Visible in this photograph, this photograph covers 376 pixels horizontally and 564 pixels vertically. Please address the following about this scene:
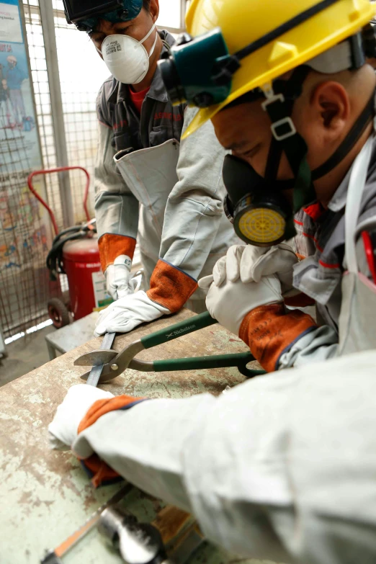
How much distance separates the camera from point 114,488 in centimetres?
76

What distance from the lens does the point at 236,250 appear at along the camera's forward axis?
1074 mm

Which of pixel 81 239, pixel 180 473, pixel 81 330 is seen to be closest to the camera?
pixel 180 473

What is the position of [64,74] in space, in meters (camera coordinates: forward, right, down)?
(2.53, -0.85, -1.43)

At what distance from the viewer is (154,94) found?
1380 millimetres

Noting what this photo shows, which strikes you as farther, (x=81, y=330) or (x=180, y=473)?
(x=81, y=330)

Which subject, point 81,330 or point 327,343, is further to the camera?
point 81,330

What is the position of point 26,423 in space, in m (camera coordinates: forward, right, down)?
(0.91, -0.40, 0.35)

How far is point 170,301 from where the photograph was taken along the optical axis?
4.32 ft

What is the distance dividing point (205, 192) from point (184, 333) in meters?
0.53

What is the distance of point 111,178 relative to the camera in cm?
174

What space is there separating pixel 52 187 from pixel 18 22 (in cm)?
102

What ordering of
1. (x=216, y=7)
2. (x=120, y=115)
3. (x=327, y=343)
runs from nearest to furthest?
1. (x=216, y=7)
2. (x=327, y=343)
3. (x=120, y=115)

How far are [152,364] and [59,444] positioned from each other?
33 cm

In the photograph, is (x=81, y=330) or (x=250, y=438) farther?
(x=81, y=330)

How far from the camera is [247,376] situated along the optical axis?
1.06 m

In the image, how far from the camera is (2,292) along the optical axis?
2588 mm

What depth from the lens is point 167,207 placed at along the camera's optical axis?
1.36 meters

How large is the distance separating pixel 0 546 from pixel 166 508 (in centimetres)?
30

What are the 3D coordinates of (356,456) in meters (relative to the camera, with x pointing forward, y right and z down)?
(0.35, 0.16, 0.17)

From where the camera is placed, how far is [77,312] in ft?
8.84

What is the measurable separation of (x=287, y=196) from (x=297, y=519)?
2.05 feet

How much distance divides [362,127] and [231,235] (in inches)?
37.4
